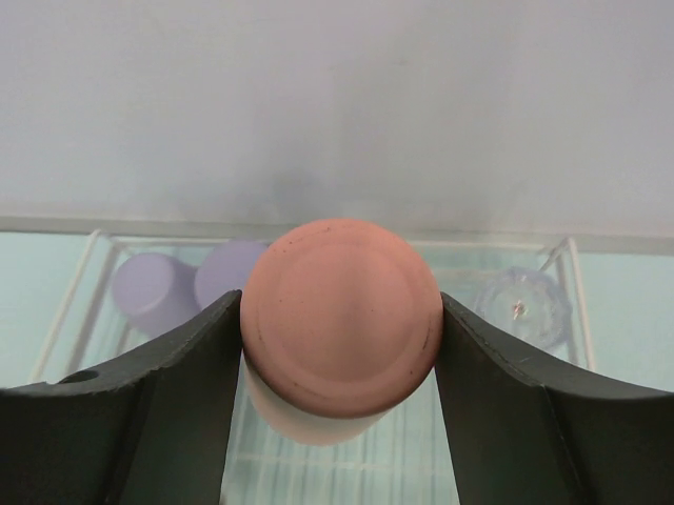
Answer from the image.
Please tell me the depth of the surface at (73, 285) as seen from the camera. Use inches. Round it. approximately 17 in
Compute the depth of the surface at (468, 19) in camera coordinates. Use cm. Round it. approximately 25 cm
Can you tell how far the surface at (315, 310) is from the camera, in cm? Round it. approximately 12 cm
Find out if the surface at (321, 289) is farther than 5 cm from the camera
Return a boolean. true
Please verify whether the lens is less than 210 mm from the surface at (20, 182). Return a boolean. false
